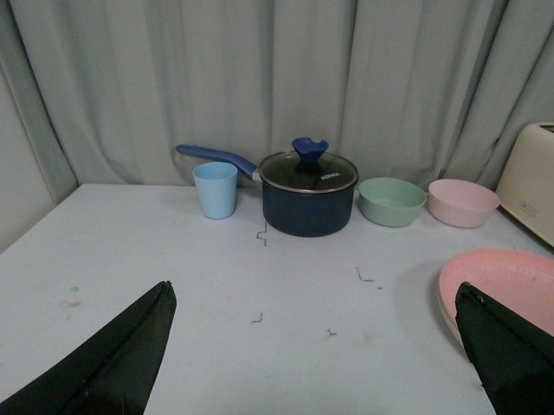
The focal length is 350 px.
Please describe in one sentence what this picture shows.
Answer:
A blue cup, a dark blue lidded saucepan, a green bowl, a pink bowl, a pink plate and part of a cream-coloured appliance stand on a white surface in front of a grey curtain, with two black gripper fingers in the foreground.
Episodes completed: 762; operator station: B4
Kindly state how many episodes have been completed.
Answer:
762 episodes
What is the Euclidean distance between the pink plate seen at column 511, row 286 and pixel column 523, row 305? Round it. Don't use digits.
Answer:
Three centimetres
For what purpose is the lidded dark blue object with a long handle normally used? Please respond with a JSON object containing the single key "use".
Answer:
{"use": "cooking food"}
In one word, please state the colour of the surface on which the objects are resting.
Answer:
White
